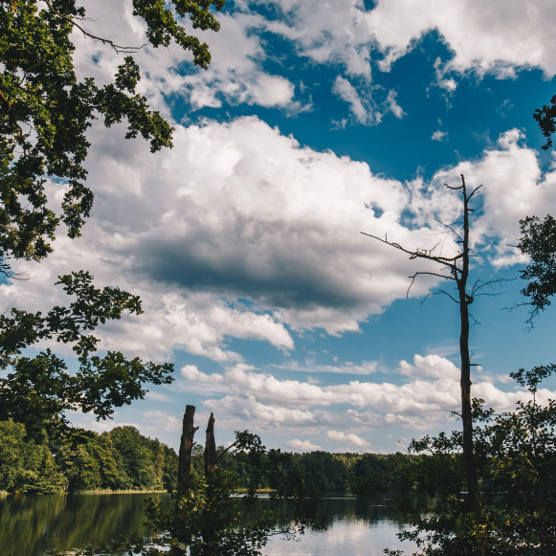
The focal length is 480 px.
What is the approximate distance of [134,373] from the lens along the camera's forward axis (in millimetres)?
7481

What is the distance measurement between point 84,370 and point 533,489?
916cm

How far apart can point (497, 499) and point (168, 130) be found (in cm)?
1218

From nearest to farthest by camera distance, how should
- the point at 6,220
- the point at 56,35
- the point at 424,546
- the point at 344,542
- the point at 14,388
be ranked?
the point at 14,388
the point at 6,220
the point at 56,35
the point at 424,546
the point at 344,542

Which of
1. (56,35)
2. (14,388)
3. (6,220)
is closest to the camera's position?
(14,388)

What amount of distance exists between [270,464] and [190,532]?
8.43ft

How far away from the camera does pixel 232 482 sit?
29.8ft

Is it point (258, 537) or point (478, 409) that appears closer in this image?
point (258, 537)

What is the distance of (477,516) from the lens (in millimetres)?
9318

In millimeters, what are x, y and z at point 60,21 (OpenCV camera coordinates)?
(-4716, -5567, 10287)

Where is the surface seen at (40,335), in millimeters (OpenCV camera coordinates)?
(-3852, 924, 7808)

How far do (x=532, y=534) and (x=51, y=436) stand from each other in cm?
816

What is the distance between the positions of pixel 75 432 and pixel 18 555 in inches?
1121

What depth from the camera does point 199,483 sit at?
9.13 meters

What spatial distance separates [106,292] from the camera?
26.7 ft

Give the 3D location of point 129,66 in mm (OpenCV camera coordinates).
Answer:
(-3268, -4658, 10471)

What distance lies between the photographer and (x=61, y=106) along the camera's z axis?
9.84 meters

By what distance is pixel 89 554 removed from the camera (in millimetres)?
6716

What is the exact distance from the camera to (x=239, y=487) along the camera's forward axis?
9.26 m

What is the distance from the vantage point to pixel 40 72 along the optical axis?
8939mm

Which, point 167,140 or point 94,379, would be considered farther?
point 167,140

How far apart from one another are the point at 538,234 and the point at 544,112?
6123 millimetres

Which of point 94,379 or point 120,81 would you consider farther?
point 120,81
